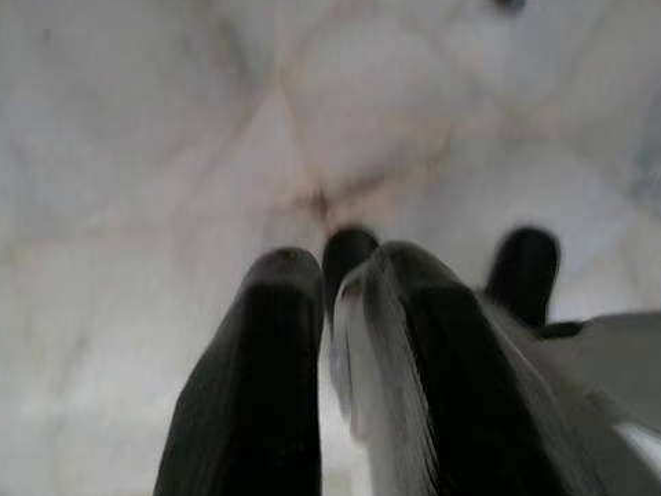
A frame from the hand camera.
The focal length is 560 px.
Operator: Please report the distance between the lens and the spot at pixel x=485, y=255. Answer in cm. A rough figure will do.
Robot: 67
Operator: If I'm looking through this camera, how far away is the spot at pixel x=54, y=77? Answer in cm. A rough figure will do.
Robot: 62
Operator: How far does the spot at pixel x=57, y=51 lie from the point of view of this shot? Answer in cm. A rough figure will do.
Robot: 62
Operator: Work out how far the spot at pixel x=25, y=40 is from the camera's viewpoint. Answer in cm. A rough figure will do.
Robot: 62
Operator: How far off is the spot at pixel x=13, y=212 from whoever took this picture? Answer in cm. A rough figure will do.
Robot: 63
Operator: Say the depth of the spot at pixel x=332, y=58. Answer in cm. A rough figure will do.
Robot: 64
Operator: What's the camera's distance to the spot at pixel x=18, y=217? Answer in cm. A rough figure will do.
Robot: 63
